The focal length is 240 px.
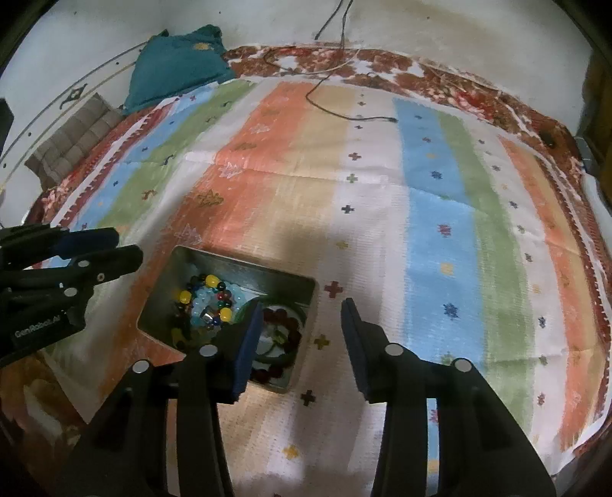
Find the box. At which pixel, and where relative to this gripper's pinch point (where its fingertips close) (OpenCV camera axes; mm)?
[168,279], offset (-131, -9, 68)

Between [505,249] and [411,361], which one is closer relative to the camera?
[411,361]

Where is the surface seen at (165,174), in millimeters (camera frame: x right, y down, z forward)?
(-249, -136, 349)

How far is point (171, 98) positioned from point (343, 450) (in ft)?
2.931

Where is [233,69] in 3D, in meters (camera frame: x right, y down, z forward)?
(-0.256, -0.646, 0.626)

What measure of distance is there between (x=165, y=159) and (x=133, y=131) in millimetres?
286

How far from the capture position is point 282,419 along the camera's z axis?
17.1 cm

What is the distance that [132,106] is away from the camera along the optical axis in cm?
52.4

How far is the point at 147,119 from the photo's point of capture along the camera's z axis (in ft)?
1.606

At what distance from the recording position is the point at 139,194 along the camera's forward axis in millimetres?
330

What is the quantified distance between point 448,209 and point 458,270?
0.098 m

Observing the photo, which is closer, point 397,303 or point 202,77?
point 397,303

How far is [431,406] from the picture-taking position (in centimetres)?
16.9

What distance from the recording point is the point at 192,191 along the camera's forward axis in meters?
0.320

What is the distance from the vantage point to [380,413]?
6.74 inches

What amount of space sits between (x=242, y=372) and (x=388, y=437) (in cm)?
5.4

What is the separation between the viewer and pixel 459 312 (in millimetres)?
223

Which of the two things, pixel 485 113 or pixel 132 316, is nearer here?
pixel 132 316
